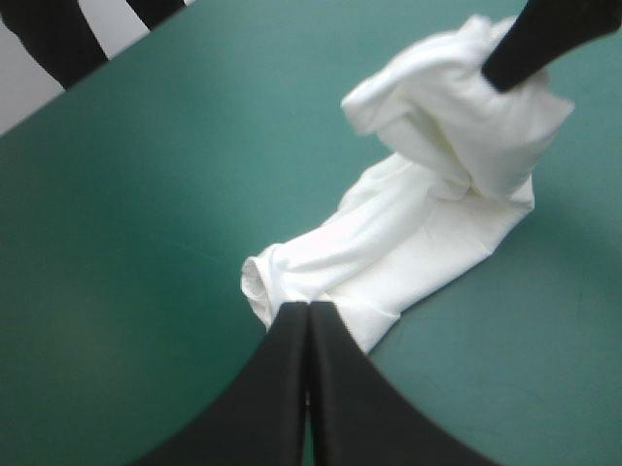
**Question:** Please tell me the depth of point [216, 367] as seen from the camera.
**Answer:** Roughly 43.8 cm.

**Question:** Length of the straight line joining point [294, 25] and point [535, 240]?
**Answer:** Roughly 34.7 cm.

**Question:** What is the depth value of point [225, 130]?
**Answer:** Roughly 52.4 cm.

